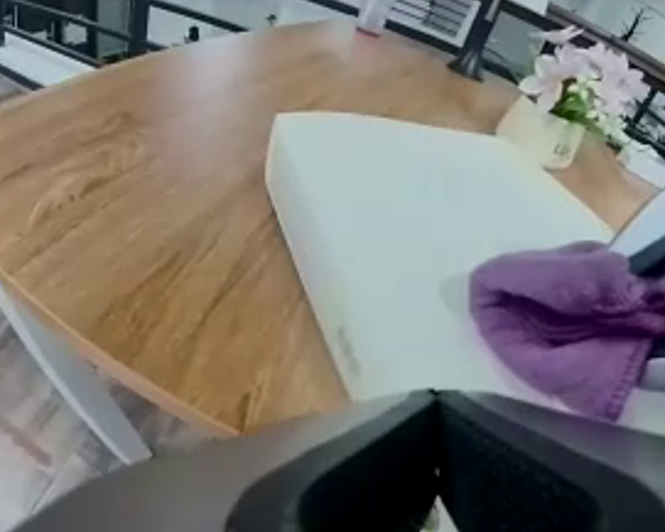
### Nearer to camera: the surface at column 352, row 388, or the surface at column 114, row 87? Return JSON.
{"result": "surface at column 352, row 388"}

### Nearer to camera: the surface at column 553, row 69, or the surface at column 327, row 283? Return JSON.
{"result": "surface at column 327, row 283"}

### Nearer to camera: the surface at column 133, row 283, or the surface at column 352, row 288? Return JSON.
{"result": "surface at column 352, row 288"}

### Depth to the surface at column 438, row 258, please. In centimetres, please. Return JSON.
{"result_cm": 18.3}

### distance from the surface at column 352, row 388 to the surface at column 352, row 288 in centimetres? Return JSON.
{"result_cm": 4.8}

### Estimate the real-world distance between the surface at column 114, row 87 and the surface at column 327, row 283. In centimetres, please. Return JSON.
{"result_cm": 33.8}

### how far is the surface at column 438, row 258 from the surface at column 133, row 283 in real life
In centimetres, please. Return JSON.
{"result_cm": 16.8}

